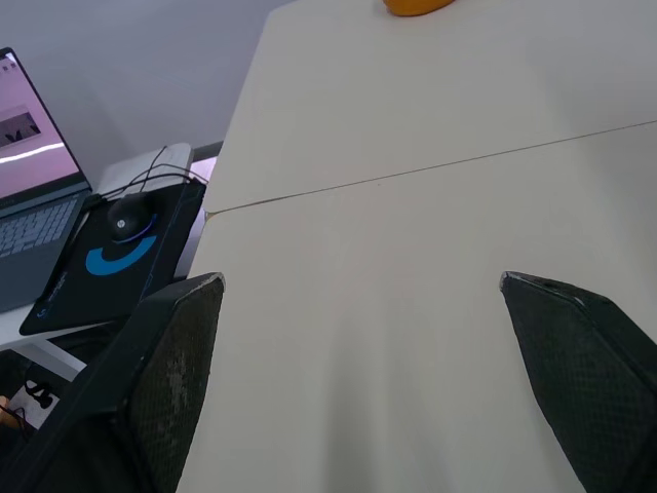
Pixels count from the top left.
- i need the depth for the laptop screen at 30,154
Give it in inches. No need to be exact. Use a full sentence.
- Relative to the camera, the laptop screen at 30,154 sits at a depth of 25 in.
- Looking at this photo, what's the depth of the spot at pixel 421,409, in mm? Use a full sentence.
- Looking through the camera, the spot at pixel 421,409 is about 167 mm away.
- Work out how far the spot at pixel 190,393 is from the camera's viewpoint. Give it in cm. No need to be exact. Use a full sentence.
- The camera is separated from the spot at pixel 190,393 by 8 cm.
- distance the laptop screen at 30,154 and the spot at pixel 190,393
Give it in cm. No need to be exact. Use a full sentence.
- As the crow flies, the laptop screen at 30,154 to the spot at pixel 190,393 is 73 cm.
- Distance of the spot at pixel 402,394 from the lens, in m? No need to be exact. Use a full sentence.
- The spot at pixel 402,394 is at a depth of 0.17 m.
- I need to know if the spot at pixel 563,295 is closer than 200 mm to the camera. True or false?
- True
